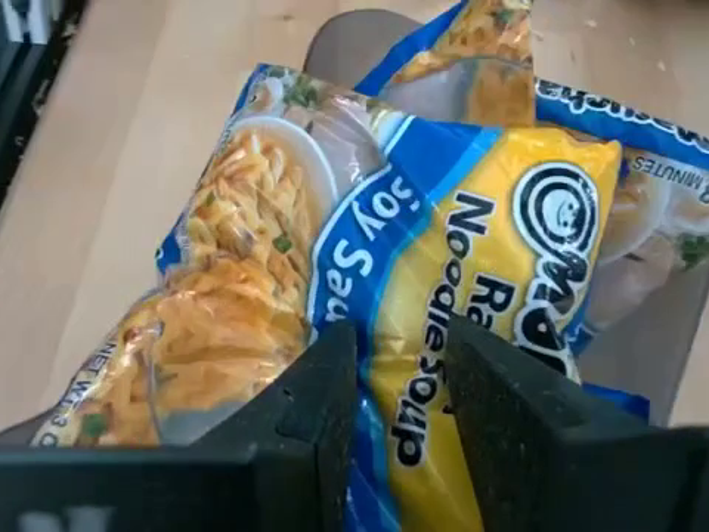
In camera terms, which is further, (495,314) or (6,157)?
(6,157)

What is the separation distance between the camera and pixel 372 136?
11.5cm

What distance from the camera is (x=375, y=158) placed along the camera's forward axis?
11.4 centimetres

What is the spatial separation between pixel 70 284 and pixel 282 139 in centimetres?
13.7

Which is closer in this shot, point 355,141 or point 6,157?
point 355,141

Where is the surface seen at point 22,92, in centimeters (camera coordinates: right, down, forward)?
(-16.2, -8.5, 23.2)

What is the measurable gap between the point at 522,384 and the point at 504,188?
0.049 meters

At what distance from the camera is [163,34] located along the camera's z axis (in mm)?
251

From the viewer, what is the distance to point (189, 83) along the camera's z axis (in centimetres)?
24.1

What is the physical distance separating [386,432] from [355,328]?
0.023 m

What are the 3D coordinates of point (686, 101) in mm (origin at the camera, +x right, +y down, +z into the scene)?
(179, -89, 257)

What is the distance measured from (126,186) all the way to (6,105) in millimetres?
76

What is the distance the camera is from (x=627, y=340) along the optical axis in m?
0.204

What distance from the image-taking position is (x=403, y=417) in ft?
0.330

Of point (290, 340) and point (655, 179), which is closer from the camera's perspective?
point (290, 340)

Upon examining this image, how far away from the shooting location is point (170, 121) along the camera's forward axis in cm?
23.3

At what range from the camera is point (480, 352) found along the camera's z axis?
87 mm

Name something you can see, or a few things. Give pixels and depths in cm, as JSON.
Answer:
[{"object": "blue-yellow packet", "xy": [474, 253], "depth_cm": 10.5}]
